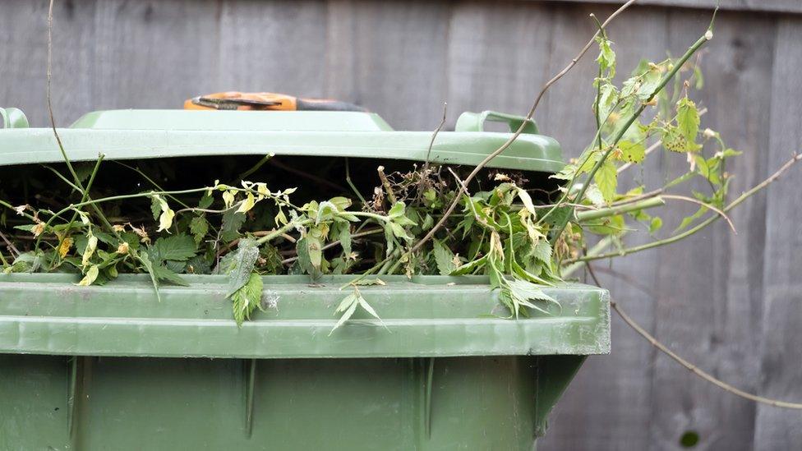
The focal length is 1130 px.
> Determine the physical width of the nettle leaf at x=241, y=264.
Maybe 0.9 inches.
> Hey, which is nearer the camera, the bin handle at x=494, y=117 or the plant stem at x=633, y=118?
The plant stem is the nearer one.
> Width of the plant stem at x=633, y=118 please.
Around 0.2 inches, I'd say.
